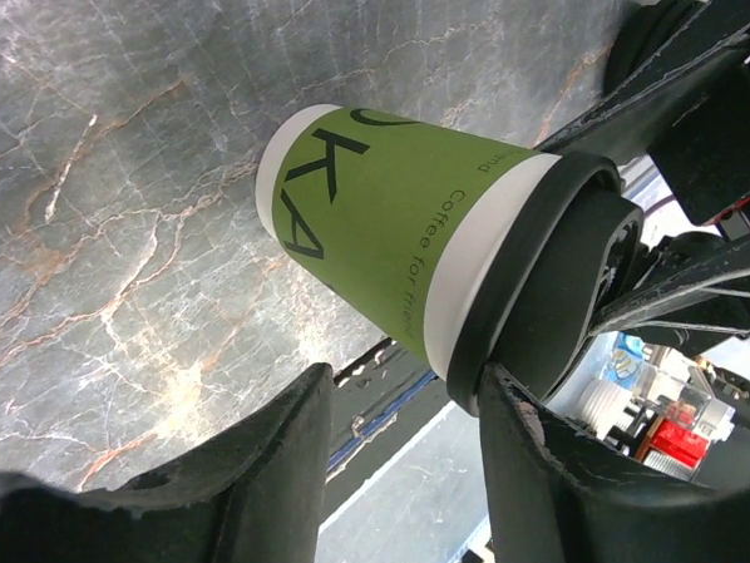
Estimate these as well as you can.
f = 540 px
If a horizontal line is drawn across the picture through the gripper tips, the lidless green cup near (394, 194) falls above it.
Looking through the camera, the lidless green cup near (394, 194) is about 159 mm away.
